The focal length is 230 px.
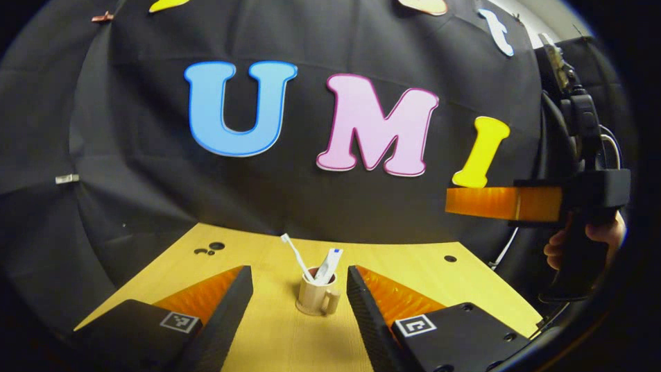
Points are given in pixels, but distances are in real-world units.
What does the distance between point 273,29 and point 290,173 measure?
0.520m

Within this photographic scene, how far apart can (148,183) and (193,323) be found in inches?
31.61

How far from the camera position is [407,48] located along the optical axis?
1.787 feet

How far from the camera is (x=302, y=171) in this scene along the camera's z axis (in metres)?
0.685

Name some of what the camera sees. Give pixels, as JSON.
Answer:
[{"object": "counter", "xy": [276, 346]}]

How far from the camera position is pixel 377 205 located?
2.503ft

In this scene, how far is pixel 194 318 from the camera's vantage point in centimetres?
7.2

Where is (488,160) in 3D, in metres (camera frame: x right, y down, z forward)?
(0.614, -0.093, 0.692)

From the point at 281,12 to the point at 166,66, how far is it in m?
0.422

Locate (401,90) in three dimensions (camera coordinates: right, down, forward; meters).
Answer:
(0.230, -0.326, 0.603)

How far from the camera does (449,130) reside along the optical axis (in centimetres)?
66.8

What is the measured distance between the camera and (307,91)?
1.902 feet

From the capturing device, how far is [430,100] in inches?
24.46

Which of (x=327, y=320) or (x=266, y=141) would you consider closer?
(x=327, y=320)

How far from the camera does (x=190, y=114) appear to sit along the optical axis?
21.71 inches

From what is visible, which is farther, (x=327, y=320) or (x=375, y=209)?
(x=375, y=209)

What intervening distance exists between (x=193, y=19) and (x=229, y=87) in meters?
0.344
